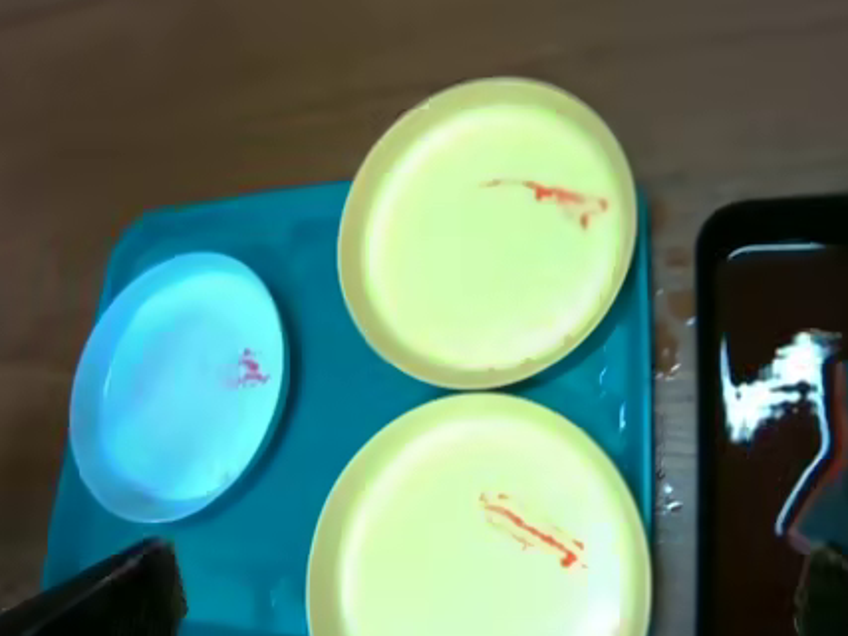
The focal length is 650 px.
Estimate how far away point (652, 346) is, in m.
0.351
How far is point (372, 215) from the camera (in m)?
0.414
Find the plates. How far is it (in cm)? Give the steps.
Pixel: (477, 549)
Endpoints: (312, 545), (646, 545)
Span in the image = 646 - 312 = 334 px
Real span ≈ 18.2 cm
Distance = focal length × real span / span in the image = 650 × 18.2 / 334 = 35.4 cm
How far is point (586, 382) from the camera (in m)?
0.358
